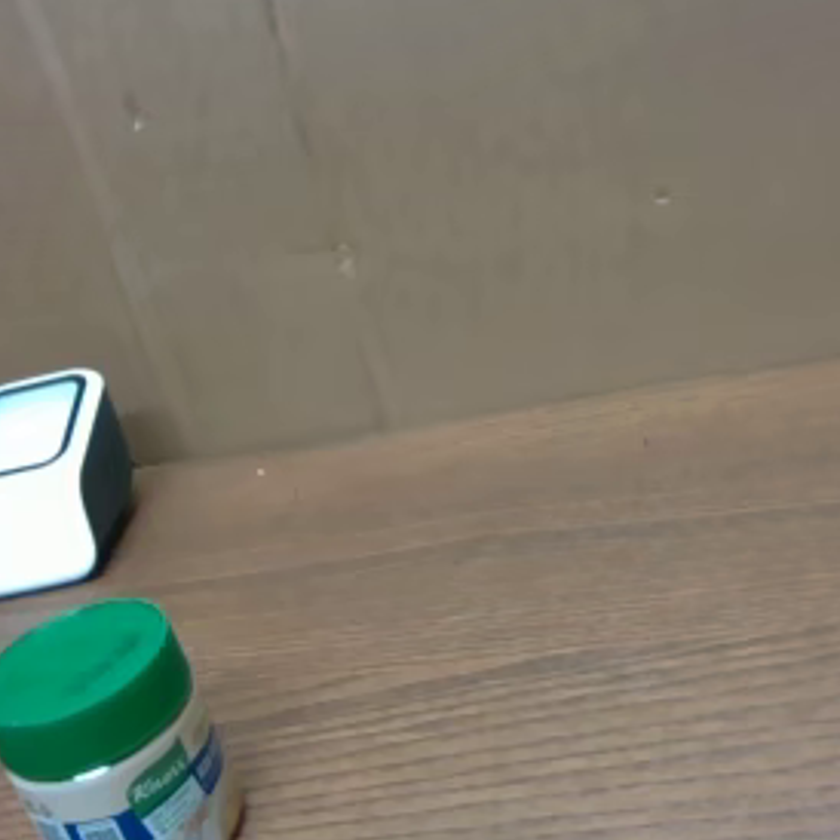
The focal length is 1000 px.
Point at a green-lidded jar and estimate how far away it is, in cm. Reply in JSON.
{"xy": [90, 706], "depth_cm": 30.2}
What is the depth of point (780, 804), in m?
0.31
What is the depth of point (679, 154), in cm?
55.7
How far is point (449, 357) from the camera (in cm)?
63.2
